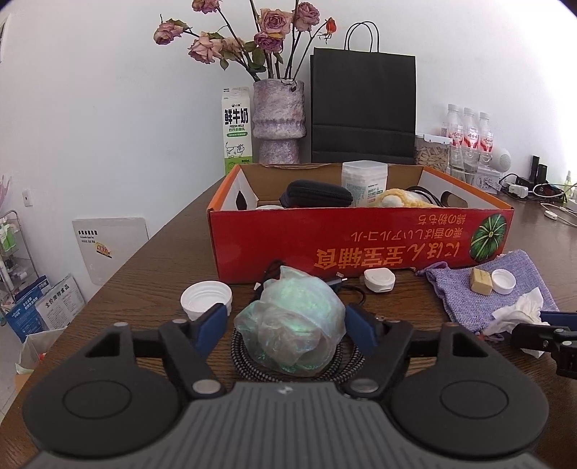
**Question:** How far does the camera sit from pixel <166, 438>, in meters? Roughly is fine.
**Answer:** around 0.04 meters

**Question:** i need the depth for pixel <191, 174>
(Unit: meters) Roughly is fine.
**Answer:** around 0.79 meters

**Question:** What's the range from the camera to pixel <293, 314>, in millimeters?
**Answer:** around 134 millimeters

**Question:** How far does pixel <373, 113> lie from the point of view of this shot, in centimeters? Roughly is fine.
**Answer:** around 57 centimeters

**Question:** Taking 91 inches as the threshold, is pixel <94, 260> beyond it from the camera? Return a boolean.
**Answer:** false

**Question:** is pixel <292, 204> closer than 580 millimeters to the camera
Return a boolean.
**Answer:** true

